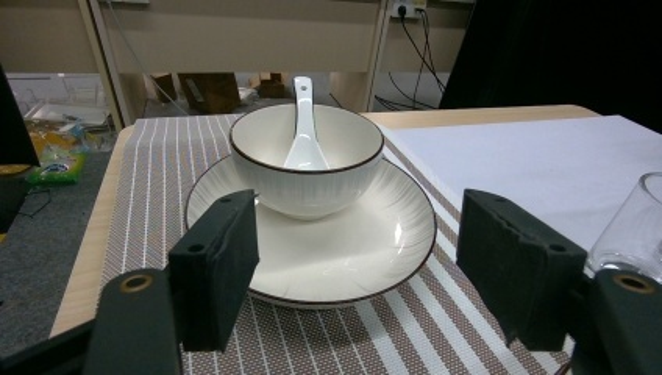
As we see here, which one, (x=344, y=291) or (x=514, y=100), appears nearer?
(x=344, y=291)

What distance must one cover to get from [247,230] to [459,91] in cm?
178.1

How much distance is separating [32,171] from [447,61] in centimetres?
196.3

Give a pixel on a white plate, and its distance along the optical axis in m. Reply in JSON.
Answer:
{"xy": [375, 257], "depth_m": 0.248}

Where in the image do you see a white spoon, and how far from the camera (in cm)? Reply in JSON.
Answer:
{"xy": [303, 132], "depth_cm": 28.7}

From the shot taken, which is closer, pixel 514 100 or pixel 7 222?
pixel 7 222

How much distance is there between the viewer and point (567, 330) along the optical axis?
2.67 inches

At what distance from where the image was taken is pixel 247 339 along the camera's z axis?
19.6 centimetres

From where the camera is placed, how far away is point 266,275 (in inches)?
8.89

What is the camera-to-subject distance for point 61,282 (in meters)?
0.94

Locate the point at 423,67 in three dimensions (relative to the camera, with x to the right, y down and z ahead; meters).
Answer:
(0.503, -0.643, 1.807)

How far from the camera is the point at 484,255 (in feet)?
0.28

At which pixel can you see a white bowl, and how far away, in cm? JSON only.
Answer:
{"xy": [308, 192], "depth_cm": 21.9}

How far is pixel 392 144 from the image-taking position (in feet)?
1.33

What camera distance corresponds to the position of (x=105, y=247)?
0.856ft

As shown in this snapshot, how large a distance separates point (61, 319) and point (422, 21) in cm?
179.9

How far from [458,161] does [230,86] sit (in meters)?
1.70

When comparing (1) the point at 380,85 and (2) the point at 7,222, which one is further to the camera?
(1) the point at 380,85

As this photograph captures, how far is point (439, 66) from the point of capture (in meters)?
1.84

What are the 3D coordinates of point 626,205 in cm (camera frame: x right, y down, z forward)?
(20.6, 1.2, 23.3)
